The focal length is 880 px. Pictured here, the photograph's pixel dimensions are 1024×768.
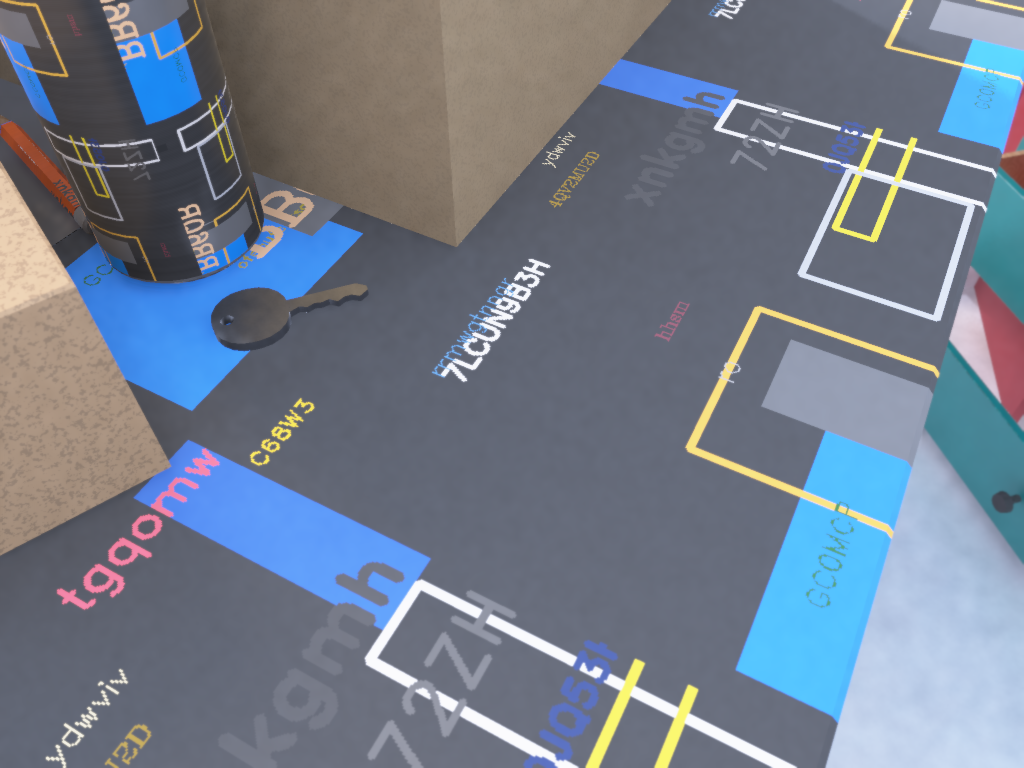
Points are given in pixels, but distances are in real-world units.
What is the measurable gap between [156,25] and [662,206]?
169 millimetres

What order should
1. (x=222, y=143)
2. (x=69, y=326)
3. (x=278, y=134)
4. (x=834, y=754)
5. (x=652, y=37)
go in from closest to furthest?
1. (x=69, y=326)
2. (x=222, y=143)
3. (x=278, y=134)
4. (x=652, y=37)
5. (x=834, y=754)

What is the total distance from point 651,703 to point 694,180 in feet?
0.628

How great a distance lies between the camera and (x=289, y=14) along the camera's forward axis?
0.258 meters

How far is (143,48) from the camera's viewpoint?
223 mm

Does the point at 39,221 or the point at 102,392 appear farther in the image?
the point at 39,221

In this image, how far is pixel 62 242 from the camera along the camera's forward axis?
296 millimetres

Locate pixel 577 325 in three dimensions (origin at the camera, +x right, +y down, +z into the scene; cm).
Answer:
(2.0, -1.8, 27.1)

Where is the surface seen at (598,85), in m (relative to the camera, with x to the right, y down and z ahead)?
(0.035, -0.121, 0.356)

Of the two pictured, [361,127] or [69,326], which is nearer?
[69,326]

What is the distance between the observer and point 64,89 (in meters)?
0.225

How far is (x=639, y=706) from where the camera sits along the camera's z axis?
0.643 ft

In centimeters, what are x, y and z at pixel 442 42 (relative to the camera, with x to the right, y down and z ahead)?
(-1.9, -9.2, 23.7)

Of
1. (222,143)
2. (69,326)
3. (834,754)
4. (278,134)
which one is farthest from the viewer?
(834,754)

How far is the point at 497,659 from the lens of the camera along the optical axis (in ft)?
0.666

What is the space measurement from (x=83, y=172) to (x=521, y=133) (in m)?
0.140

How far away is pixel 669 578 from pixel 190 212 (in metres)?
0.173

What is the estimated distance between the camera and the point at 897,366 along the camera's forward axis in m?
0.260

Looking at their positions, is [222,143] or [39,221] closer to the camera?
[222,143]

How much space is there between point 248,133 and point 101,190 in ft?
0.225

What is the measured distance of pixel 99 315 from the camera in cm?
27.4

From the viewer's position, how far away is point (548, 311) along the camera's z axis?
0.901ft
